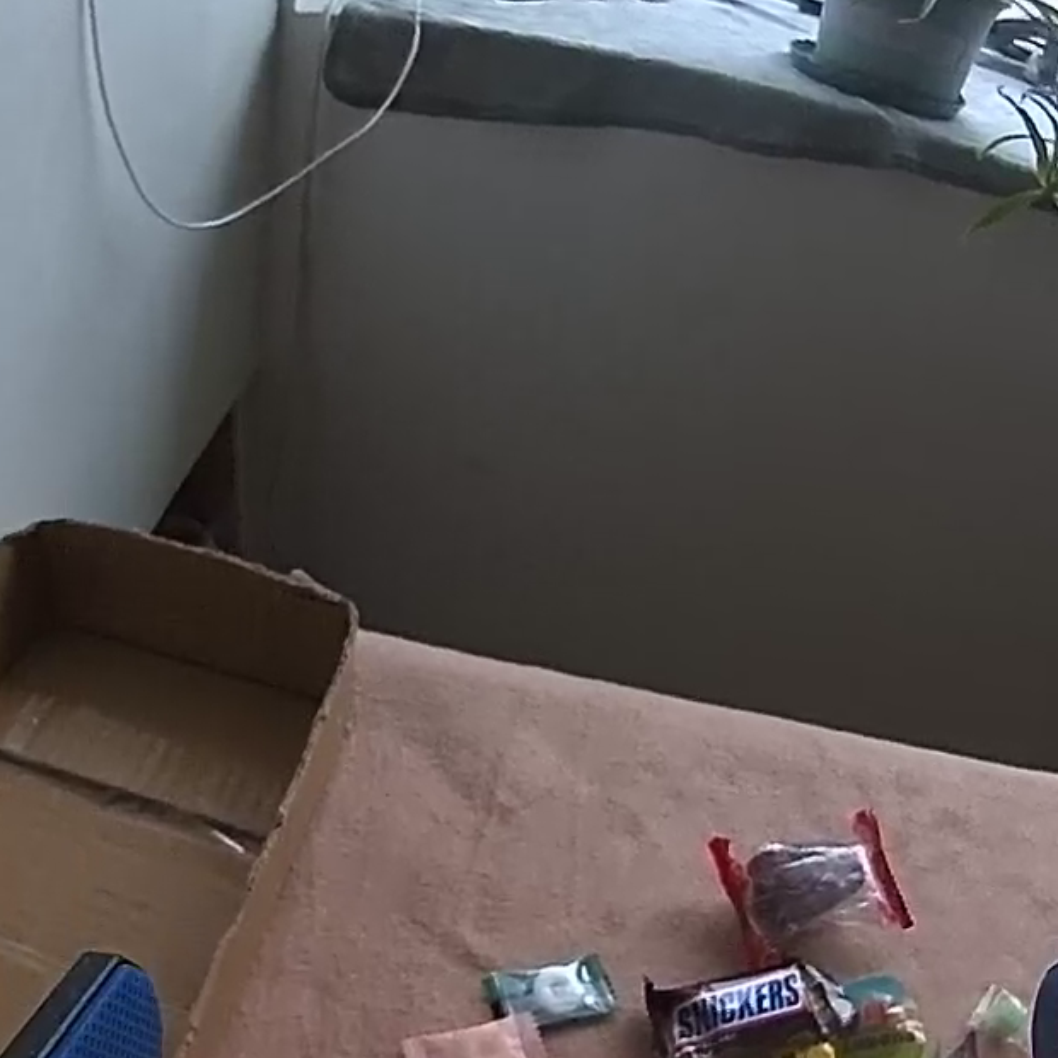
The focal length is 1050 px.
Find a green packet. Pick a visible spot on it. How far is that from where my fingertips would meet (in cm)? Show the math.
Where the fingertips would meet: pixel (596, 931), depth ≈ 13.1 cm
Green packet: pixel (575, 988), depth ≈ 37.6 cm
Forward = object depth - fingertip depth = 37.6 - 13.1 = 24.5 cm
Right of the fingertips ≈ -0.8 cm
Down from the fingertips ≈ 8.8 cm
Straight-line distance = sqrt(forward^2 + right^2 + down^2) = sqrt(24.5^2 + (-0.8)^2 + 8.8^2) = 26.0 cm
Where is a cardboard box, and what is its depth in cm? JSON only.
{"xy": [101, 743], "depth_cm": 40.2}
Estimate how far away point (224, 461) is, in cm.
89.8
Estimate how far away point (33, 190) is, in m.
0.409
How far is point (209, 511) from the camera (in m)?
0.898
